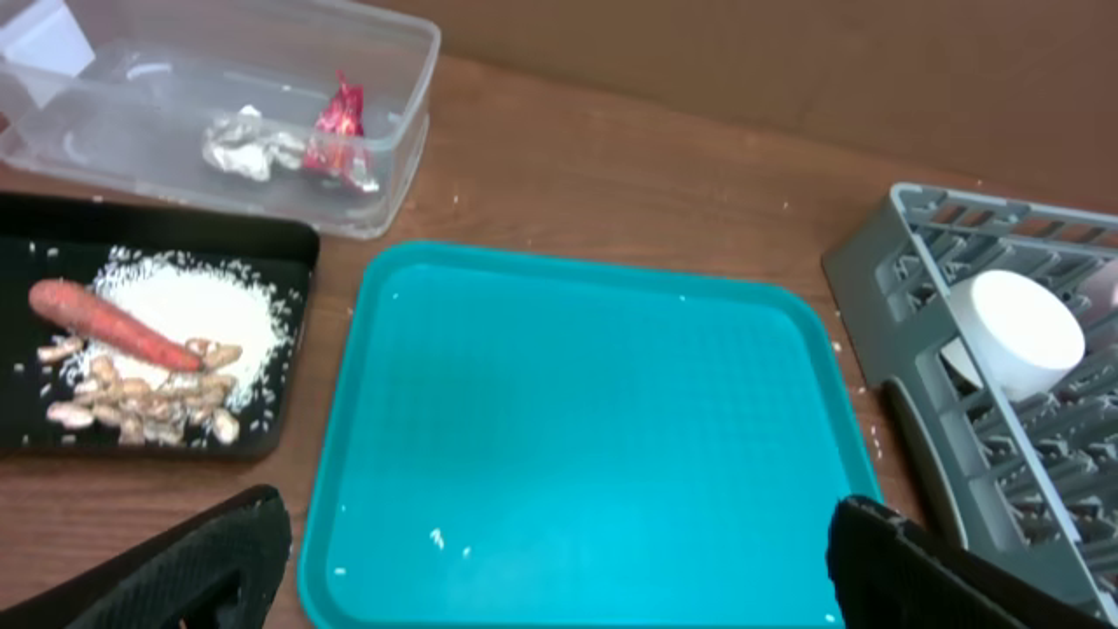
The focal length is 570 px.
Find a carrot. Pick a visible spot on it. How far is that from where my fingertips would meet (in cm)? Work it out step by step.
Where the fingertips would meet: at (555, 517), depth ~ 9.5 cm
Carrot: at (60, 297), depth ~ 37.0 cm
Ahead = object depth - fingertip depth = 37.0 - 9.5 = 27.5 cm
Right of the fingertips ~ -32.9 cm
Down from the fingertips ~ -4.6 cm
Total distance = sqrt(ahead**2 + right**2 + down**2) = sqrt(27.5**2 + (-32.9)**2 + (-4.6)**2) = 43.1 cm
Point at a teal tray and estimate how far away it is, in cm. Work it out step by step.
Location: (596, 460)
Opposite edges: (327, 435), (858, 435)
Size in pixels = 858 - 327 = 531 px
Real size ~ 40.9 cm
Depth = focal length * real size / size in pixels = 570 * 40.9 / 531 = 43.9 cm
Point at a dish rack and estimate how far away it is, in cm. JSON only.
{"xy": [1015, 462], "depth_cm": 38.3}
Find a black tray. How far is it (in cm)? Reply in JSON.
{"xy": [72, 226], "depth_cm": 41.9}
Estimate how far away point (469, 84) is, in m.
0.65
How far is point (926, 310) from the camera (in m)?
0.47
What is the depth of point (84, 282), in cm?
41.1
